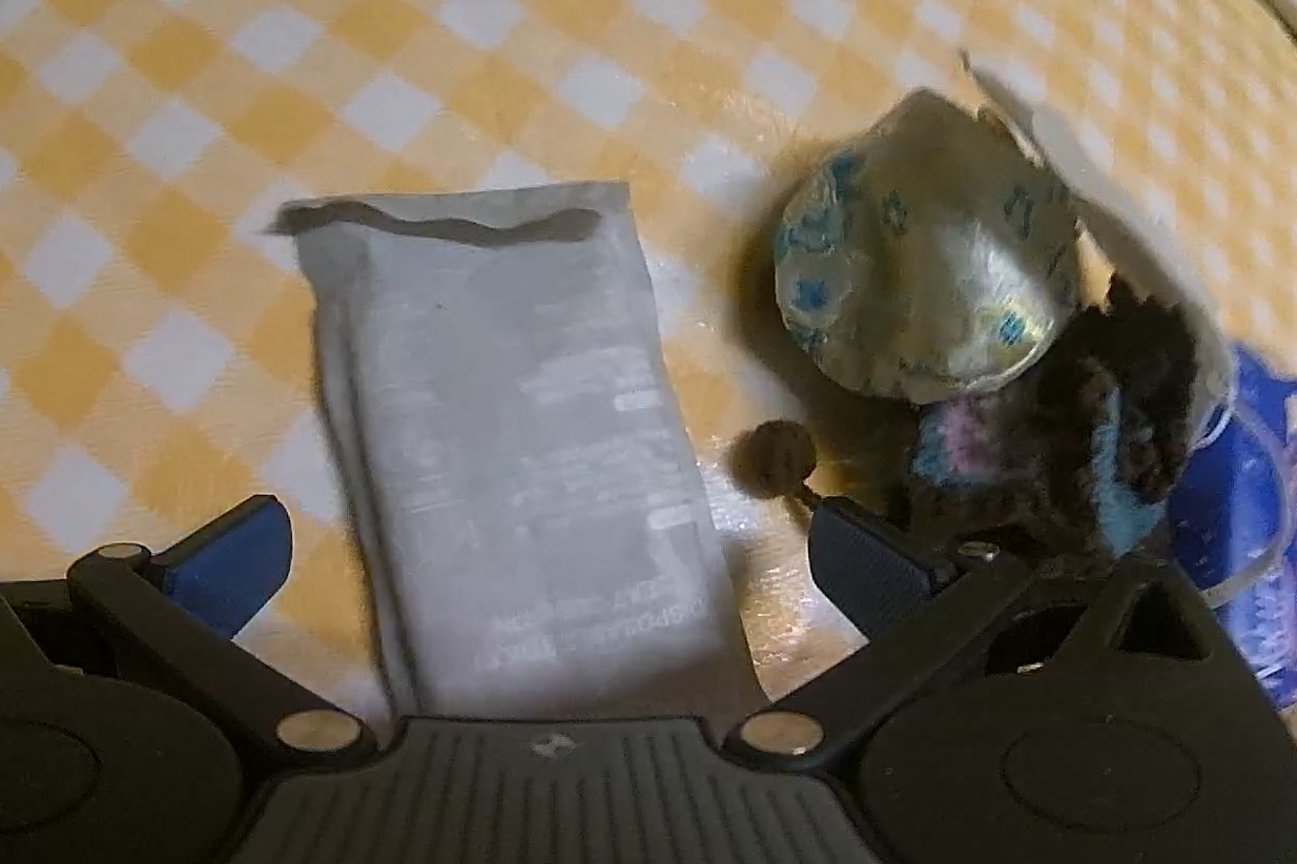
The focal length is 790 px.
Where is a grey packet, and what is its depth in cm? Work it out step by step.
Pixel: (508, 433)
Opposite edges: (351, 503), (683, 427)
Span in pixels = √((683 − 351)² + (503 − 427)²) = 341 px
Actual span ≈ 6.6 cm
Depth = focal length × actual span ÷ span in pixels = 790 × 6.6 ÷ 341 = 15.3 cm
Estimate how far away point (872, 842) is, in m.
0.05
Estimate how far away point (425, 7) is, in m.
0.20
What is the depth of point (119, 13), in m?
0.18
